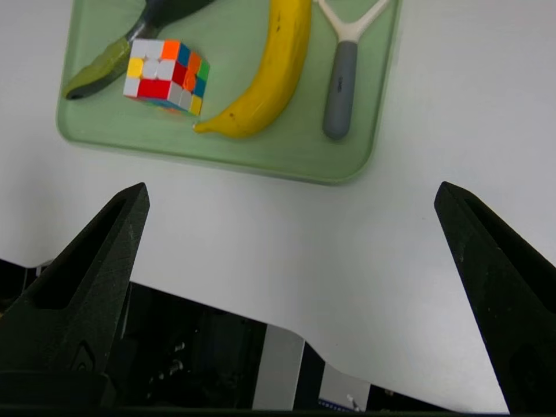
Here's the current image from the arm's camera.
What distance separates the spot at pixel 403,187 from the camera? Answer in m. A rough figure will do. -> 0.33
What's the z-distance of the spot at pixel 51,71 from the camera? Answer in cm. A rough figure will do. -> 47
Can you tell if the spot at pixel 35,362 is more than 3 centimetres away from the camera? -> yes
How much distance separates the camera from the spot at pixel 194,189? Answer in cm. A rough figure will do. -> 39
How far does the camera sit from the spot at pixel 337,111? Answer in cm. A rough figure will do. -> 32
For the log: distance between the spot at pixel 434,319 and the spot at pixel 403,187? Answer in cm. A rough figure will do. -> 11
